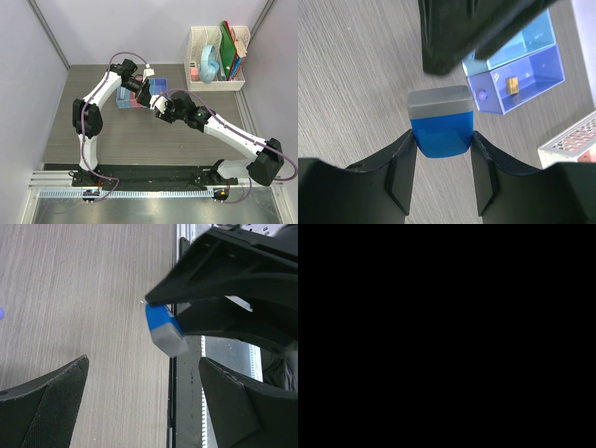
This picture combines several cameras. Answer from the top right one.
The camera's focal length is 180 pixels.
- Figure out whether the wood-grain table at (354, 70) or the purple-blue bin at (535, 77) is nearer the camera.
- the wood-grain table
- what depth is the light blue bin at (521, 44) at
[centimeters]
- Roughly 39.7 cm from the viewpoint.
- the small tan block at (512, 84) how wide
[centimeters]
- Just about 2.6 cm.
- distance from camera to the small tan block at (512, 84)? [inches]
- Roughly 14.8 in from the viewpoint.
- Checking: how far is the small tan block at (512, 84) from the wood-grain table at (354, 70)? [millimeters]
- About 294 mm.
